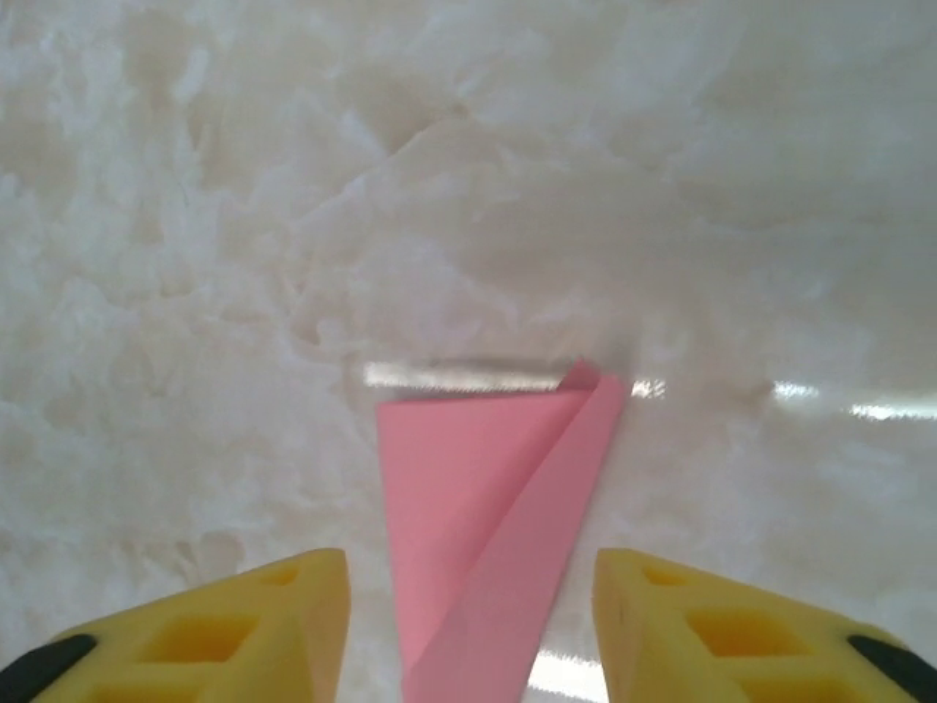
Q1. Would the hand remain short of the plane @ (x=469, y=498) following a 6 centimeters forward move along its axis? Yes or no?
A1. yes

